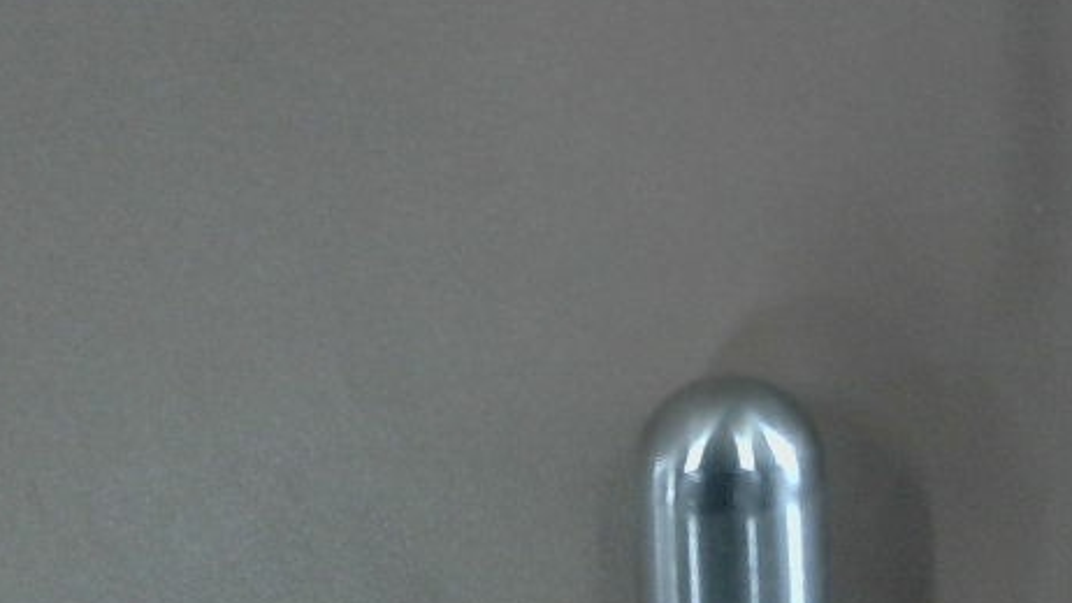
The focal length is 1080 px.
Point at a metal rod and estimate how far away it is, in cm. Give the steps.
Location: (734, 448)
Endpoints: (649, 583), (821, 579)
Span in the image = sqrt((821 - 649)^2 + (583 - 579)^2) = 172 px
Real span: about 2.4 cm
Depth = focal length * real span / span in the image = 1080 * 2.4 / 172 = 15.1 cm
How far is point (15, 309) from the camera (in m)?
0.175
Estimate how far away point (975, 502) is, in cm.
15.5
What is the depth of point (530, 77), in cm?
15.3
